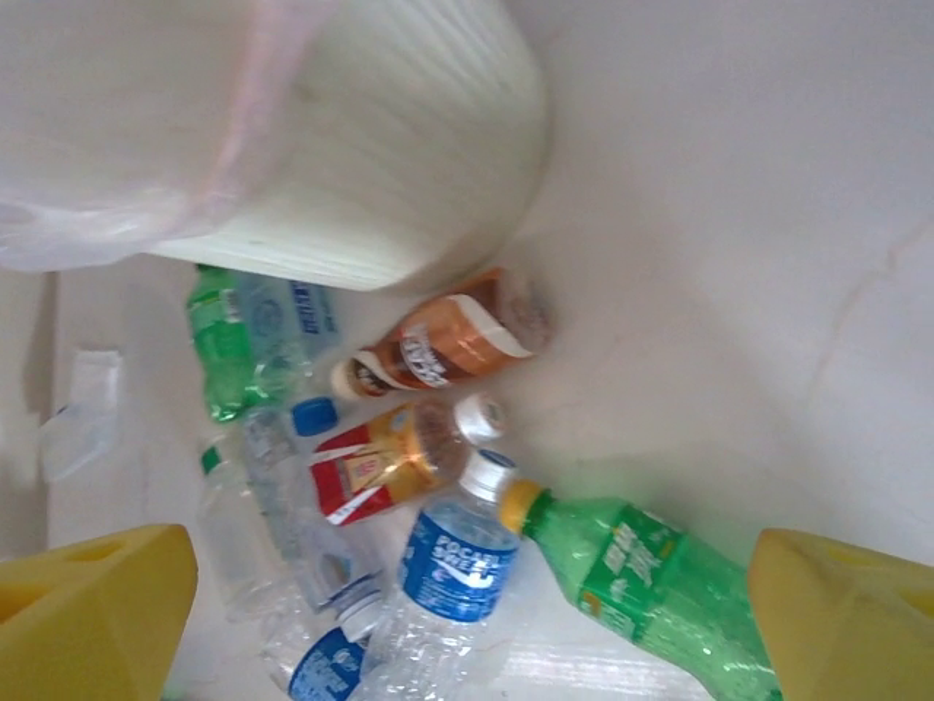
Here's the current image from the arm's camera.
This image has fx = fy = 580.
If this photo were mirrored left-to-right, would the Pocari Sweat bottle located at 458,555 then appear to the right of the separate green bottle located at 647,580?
Yes.
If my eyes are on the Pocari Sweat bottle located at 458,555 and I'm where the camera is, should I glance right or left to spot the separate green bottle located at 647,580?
Right.
